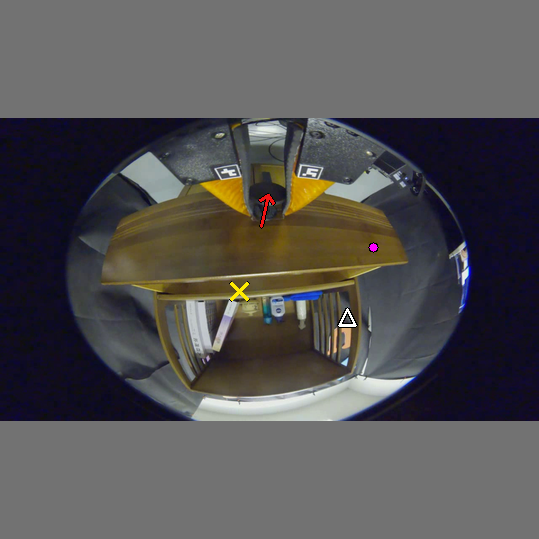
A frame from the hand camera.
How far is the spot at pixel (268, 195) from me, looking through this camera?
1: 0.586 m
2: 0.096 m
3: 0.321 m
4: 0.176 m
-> 2
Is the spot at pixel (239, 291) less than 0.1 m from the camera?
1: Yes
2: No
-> 2
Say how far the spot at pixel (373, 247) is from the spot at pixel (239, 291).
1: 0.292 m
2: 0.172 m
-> 1
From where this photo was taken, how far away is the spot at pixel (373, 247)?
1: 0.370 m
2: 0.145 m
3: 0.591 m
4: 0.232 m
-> 2
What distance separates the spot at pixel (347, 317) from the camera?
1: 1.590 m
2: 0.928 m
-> 2
